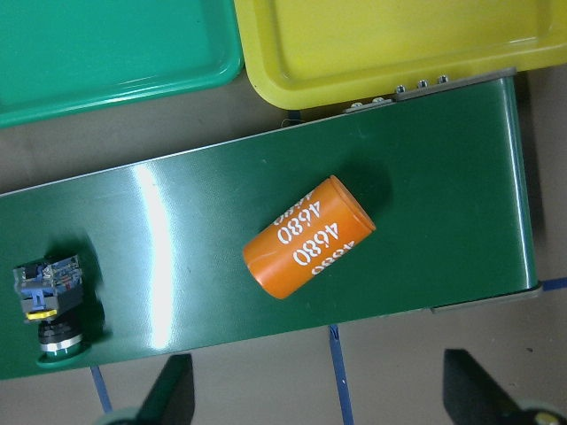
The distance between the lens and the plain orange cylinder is 25.2 centimetres.
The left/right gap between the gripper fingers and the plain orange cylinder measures 1.1 centimetres right.
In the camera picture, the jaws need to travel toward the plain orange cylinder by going up.
